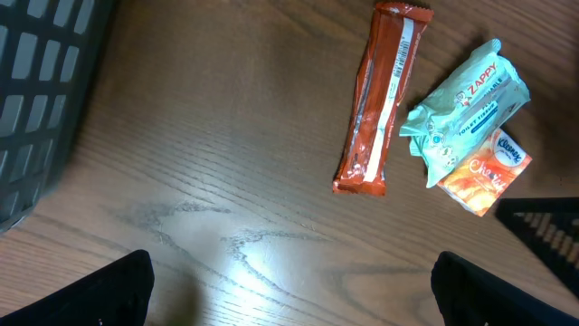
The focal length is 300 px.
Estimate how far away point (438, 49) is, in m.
0.277
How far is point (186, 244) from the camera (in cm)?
29.4
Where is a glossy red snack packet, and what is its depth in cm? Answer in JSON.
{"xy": [401, 19], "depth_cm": 25.3}
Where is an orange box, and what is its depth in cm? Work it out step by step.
Position in the image: (475, 185)
Opposite edges: (458, 201), (514, 142)
Apparent size = √((514 − 458)² + (201 − 142)²) = 81 px
Real size ≈ 7.4 cm
Distance from the camera = focal length × real size ÷ apparent size = 300 × 7.4 ÷ 81 = 27.4 cm
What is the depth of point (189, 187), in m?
0.284
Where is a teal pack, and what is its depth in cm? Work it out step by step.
Position in the image: (477, 99)
Opposite edges: (438, 87), (486, 138)
Apparent size = √((486 − 438)² + (138 − 87)²) = 70 px
Real size ≈ 6.1 cm
Distance from the camera = focal length × real size ÷ apparent size = 300 × 6.1 ÷ 70 = 26.1 cm
